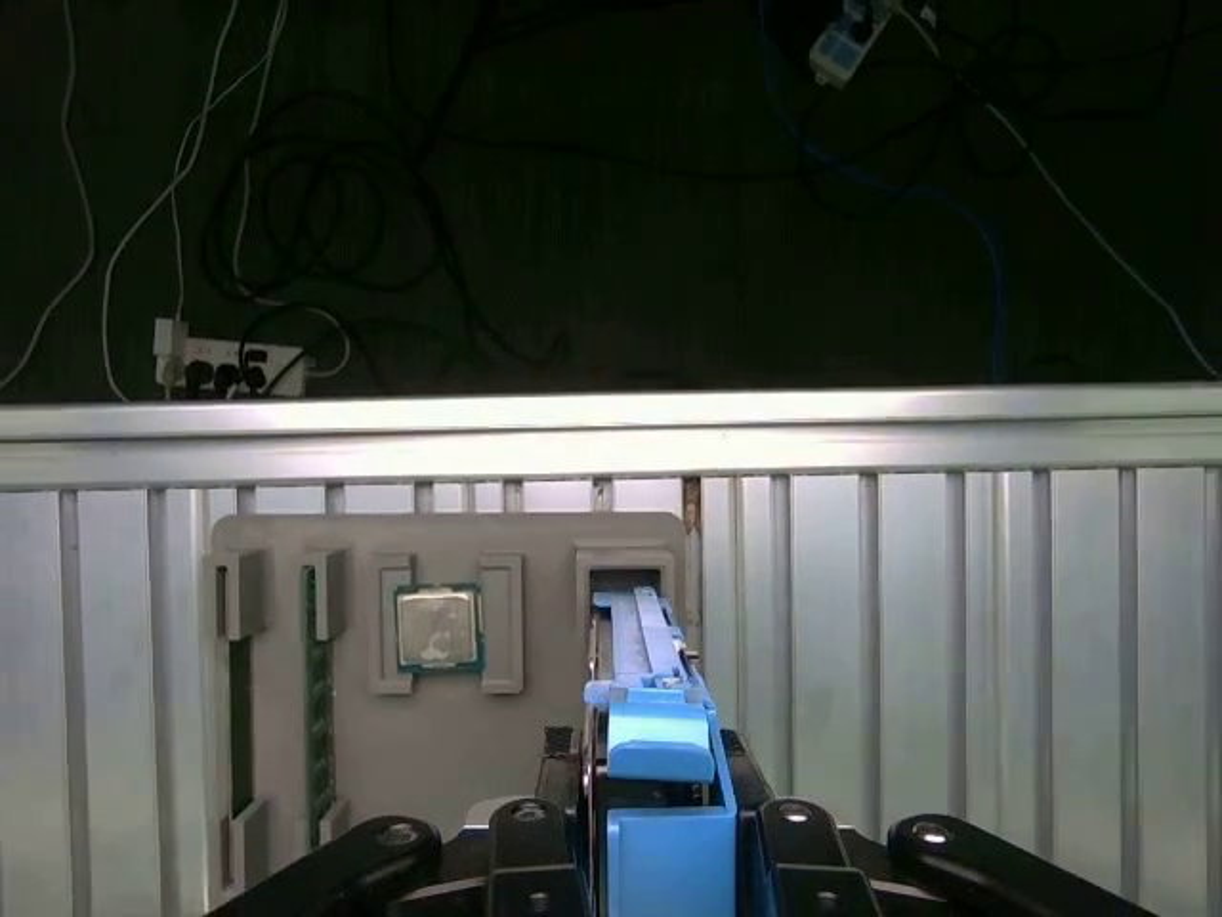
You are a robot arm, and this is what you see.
Which has the lower depth value, the grey tray at (537, 545) or the disk at (644, 633)?
[A] the grey tray
[B] the disk
B
What's the camera's distance to the chip at (436, 627)?
[A] 638 mm
[B] 318 mm
[C] 904 mm
[D] 450 mm
B
Set the gripper width for the chip at (436, 627): how wide is it?
[A] 18 mm
[B] 34 mm
B
